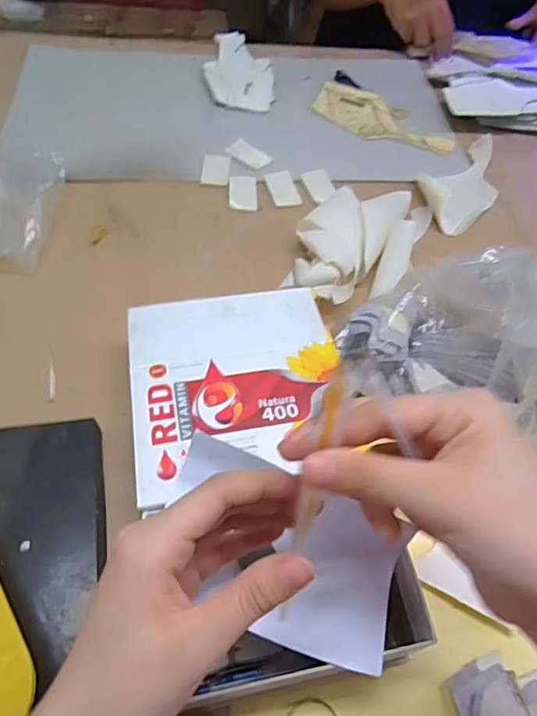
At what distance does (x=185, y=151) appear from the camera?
0.611m

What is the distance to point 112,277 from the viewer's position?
0.500 meters

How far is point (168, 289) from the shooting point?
49.9cm

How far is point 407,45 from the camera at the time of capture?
30.10 inches

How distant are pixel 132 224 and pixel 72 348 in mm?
158

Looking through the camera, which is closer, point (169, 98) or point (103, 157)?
point (103, 157)

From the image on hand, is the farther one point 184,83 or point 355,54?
point 355,54

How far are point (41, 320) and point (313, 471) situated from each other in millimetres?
345

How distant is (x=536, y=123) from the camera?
0.672 m

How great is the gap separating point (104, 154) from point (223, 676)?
0.543 m

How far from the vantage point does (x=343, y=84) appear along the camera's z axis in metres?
0.712

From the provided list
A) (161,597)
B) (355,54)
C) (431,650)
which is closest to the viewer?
(161,597)

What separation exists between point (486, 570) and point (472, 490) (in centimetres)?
2.9

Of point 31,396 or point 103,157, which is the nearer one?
point 31,396

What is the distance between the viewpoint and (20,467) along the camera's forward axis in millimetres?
356

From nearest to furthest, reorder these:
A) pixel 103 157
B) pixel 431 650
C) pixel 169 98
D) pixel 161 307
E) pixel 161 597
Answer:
pixel 161 597 < pixel 431 650 < pixel 161 307 < pixel 103 157 < pixel 169 98

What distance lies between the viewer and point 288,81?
0.707 meters

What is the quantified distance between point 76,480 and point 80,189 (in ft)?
1.032

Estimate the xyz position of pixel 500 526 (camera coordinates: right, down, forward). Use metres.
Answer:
(0.088, 0.064, 0.192)

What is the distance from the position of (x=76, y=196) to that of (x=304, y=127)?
0.307 meters

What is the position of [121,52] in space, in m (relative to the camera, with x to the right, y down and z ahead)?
(-0.207, -0.429, 0.716)

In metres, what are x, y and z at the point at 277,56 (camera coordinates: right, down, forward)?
(0.013, -0.444, 0.750)

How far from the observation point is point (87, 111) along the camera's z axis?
0.638m
